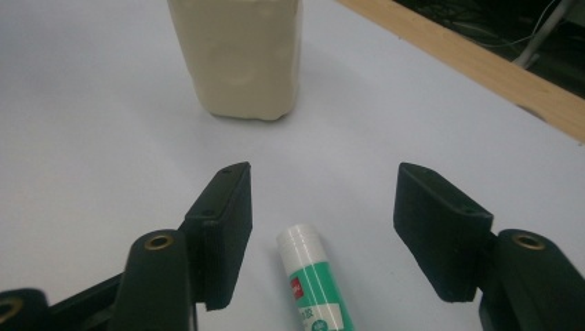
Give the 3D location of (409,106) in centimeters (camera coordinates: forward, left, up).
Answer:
(28.0, -10.9, 5.5)

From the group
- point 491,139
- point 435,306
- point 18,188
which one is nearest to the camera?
point 435,306

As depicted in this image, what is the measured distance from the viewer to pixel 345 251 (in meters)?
0.20

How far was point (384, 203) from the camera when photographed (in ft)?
0.72

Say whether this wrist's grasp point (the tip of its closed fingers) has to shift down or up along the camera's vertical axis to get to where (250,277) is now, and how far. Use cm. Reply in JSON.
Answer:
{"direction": "down", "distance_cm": 6.2}

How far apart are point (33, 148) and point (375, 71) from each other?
31.0cm

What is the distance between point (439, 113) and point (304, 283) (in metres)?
0.21

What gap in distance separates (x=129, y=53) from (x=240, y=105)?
16.2 cm

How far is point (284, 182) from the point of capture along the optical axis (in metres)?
0.23

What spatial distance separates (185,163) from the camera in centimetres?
23.1

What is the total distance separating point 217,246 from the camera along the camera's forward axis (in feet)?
0.23

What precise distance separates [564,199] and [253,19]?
262 millimetres

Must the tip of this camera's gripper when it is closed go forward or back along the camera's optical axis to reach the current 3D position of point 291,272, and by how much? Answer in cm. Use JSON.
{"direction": "forward", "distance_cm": 5.5}

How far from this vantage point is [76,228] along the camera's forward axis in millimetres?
196

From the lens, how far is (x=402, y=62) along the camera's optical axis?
0.32 metres

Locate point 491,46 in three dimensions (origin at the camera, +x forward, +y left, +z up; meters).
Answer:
(1.545, -1.035, 0.619)

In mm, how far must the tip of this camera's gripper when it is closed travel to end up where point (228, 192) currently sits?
41

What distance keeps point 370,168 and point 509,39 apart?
5.867ft

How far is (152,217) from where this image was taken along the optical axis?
20.4 centimetres

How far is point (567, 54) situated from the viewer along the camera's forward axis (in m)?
1.51

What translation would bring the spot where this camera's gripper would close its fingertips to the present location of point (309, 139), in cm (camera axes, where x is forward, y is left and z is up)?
(13.9, -0.6, 2.8)

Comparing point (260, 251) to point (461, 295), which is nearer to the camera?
point (461, 295)

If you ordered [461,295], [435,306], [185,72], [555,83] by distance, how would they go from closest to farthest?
[461,295], [435,306], [185,72], [555,83]

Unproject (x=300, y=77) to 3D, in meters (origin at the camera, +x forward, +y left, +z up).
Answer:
(0.298, -0.008, 0.087)

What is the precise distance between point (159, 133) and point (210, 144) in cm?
4.5

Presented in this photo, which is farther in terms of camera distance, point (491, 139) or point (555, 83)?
point (555, 83)

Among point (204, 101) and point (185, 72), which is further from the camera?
point (185, 72)
